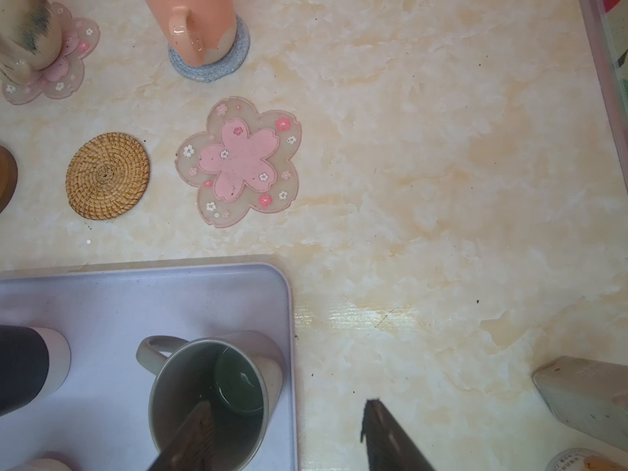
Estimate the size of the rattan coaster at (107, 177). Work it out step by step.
True size ≈ 10.6 cm
Opposite edges: (107, 133), (107, 218)
Size in the image = 218 − 133 = 85 px
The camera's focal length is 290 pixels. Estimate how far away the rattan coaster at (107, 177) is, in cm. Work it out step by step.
Depth = focal length × true size / size in the image = 290 × 10.6 / 85 = 36.2 cm
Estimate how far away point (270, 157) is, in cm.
34.5
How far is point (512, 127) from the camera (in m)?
0.321
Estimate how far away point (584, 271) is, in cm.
28.6
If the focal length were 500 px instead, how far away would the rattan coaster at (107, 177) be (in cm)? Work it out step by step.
Depth = focal length × true size / size in the image = 500 × 10.6 / 85 = 62.4 cm
